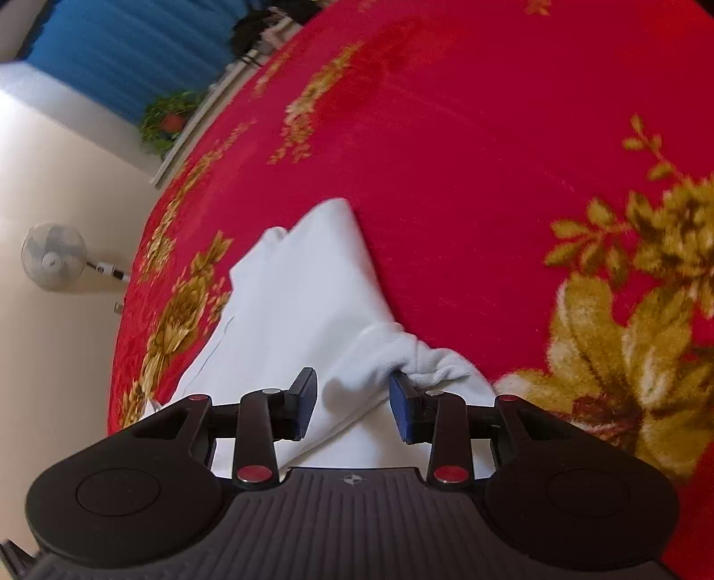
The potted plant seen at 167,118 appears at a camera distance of 164.9 centimetres.
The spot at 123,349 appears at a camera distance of 71.2 centimetres.
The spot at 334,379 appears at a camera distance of 16.0 centimetres.
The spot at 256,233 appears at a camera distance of 38.5 centimetres.
